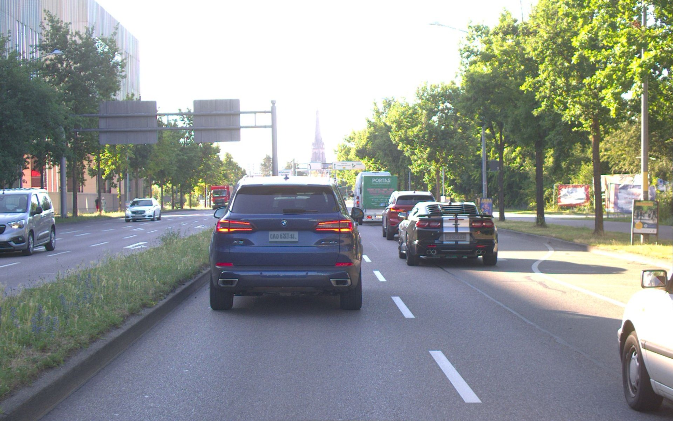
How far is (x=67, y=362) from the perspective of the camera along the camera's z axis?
30.9 feet

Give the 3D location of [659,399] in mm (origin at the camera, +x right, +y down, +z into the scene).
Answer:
(2161, 1274, 7966)

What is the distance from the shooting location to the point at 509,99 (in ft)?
155

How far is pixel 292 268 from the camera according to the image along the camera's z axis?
46.9 feet

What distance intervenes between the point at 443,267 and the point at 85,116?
5450 centimetres

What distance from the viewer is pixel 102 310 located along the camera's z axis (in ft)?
42.0

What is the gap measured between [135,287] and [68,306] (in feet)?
9.16

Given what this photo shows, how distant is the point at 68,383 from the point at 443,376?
10.5 feet

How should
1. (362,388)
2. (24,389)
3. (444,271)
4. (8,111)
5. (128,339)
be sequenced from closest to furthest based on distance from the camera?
(24,389)
(362,388)
(128,339)
(444,271)
(8,111)

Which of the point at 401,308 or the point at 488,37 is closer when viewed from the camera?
the point at 401,308

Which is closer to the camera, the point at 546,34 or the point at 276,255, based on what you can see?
the point at 276,255

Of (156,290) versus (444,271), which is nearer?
(156,290)

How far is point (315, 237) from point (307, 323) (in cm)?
102

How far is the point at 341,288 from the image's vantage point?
1424 centimetres

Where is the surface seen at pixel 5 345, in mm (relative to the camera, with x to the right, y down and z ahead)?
(-2576, 1083, 9415)

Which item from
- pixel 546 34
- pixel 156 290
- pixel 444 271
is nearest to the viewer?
pixel 156 290

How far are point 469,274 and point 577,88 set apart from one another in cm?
1414

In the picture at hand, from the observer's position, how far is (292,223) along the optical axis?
46.8ft

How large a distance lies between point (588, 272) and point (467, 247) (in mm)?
2413

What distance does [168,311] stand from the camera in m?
14.3

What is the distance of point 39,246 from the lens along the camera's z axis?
1255 inches

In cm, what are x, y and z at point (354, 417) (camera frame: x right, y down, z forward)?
(14, 146, 839)

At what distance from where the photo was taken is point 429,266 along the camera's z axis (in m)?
24.9
